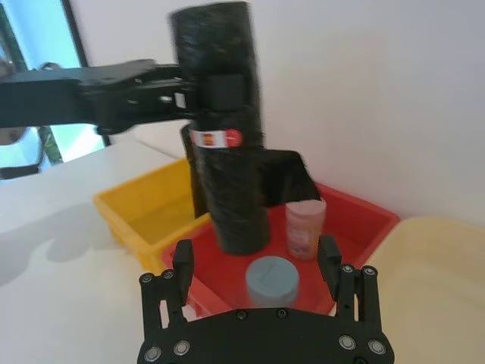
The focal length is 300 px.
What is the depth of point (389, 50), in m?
0.320
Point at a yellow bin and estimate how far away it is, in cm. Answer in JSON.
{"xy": [147, 211], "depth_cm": 50.9}
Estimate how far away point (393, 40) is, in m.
0.313
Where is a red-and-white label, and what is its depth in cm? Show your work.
Pixel: (229, 138)
Edge pixels: (193, 140), (242, 138)
Size in pixels = √((242 - 193)² + (140 - 138)²) = 49 px
True size ≈ 3.1 cm
Distance = focal length · true size / size in pixels = 300 · 3.1 / 49 = 19.0 cm
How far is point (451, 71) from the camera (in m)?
0.291
